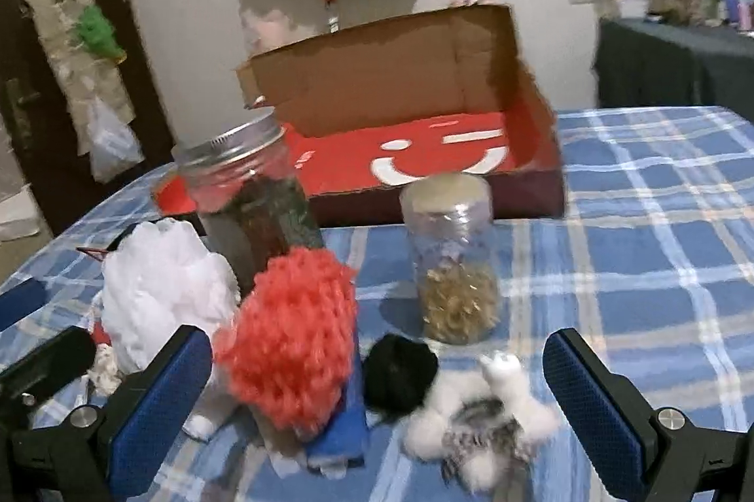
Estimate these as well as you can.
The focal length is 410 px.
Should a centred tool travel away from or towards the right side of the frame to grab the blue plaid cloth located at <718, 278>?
towards

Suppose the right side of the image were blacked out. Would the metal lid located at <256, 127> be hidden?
no

